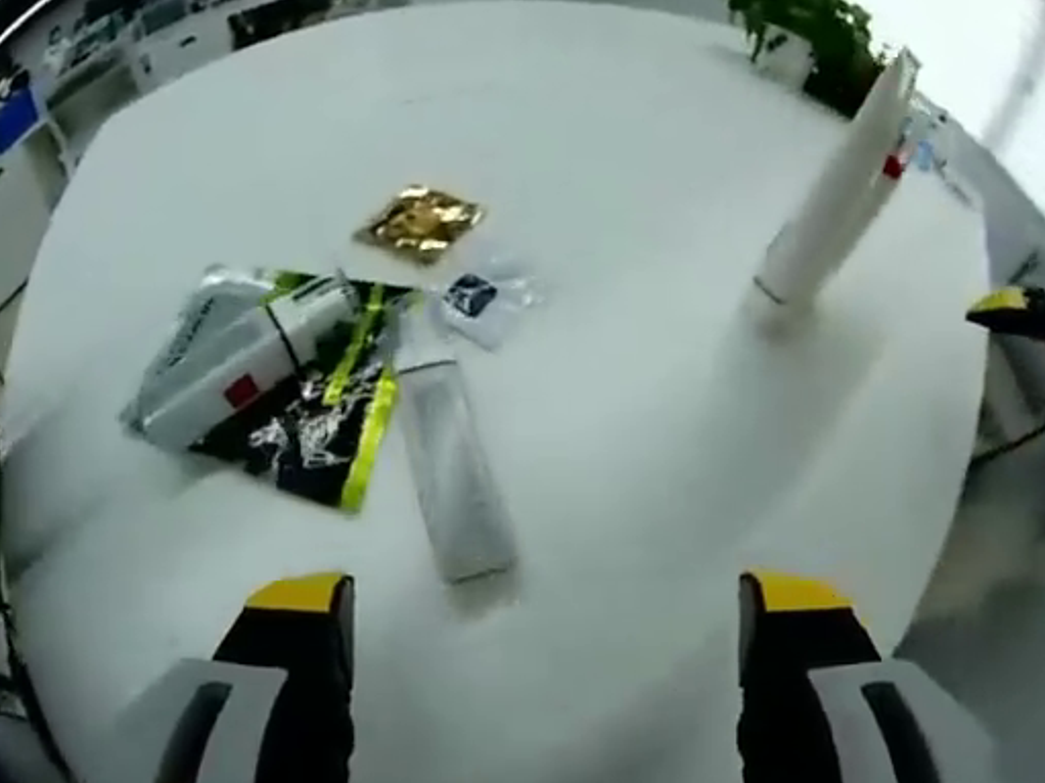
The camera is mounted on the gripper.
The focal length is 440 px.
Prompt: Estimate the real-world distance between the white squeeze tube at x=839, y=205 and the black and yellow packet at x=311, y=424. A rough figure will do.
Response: roughly 26 centimeters

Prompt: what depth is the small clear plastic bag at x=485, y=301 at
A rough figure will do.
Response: 23 centimeters or so.

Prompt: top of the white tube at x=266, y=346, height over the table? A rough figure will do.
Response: It reaches 3 centimeters.

